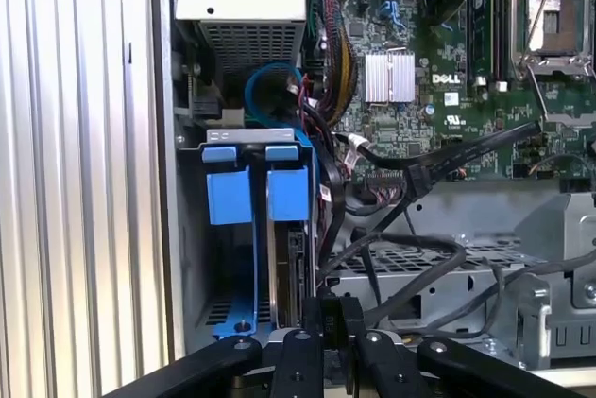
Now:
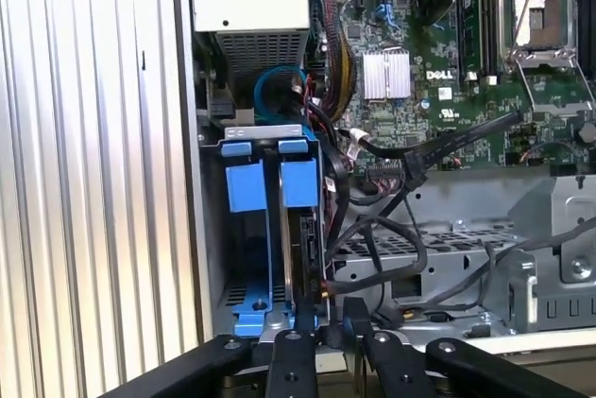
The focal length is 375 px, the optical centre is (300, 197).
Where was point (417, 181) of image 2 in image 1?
[418, 193]
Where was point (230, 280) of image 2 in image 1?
[213, 295]
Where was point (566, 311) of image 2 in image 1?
[576, 339]
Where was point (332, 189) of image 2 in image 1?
[328, 198]
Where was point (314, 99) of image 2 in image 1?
[310, 100]
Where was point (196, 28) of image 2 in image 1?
[177, 16]
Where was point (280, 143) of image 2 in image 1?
[267, 148]
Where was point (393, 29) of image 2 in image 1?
[398, 29]
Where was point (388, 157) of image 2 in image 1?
[390, 168]
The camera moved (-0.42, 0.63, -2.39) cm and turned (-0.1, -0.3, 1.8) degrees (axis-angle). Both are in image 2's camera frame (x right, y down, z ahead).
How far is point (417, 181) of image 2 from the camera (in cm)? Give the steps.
In image 1: (418, 193)
Lens distortion: small
Corrected for the turn = (418, 193) rotated by (0.1, 0.3, -1.8) degrees = (420, 189)
Shift in y = 189 - 181 = 8 px, too small to triangulate
Depth ~ 33.3 cm
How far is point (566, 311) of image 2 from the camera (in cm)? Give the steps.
In image 1: (576, 339)
Lens distortion: small
Corrected for the turn = (576, 339) rotated by (0.1, 0.3, -1.8) degrees = (583, 330)
Shift in y = 330 - 311 = 19 px
Pixels from centre = 330 - 197 = 133 px
Depth = (focal length * move down - pixels from centre * move ahead) / shift = (375 * 0.63 - 133 * (-2.39)) / 19 = (236.25 - (-317.87)) / 19 = 554.12 / 19 = 29.2 cm
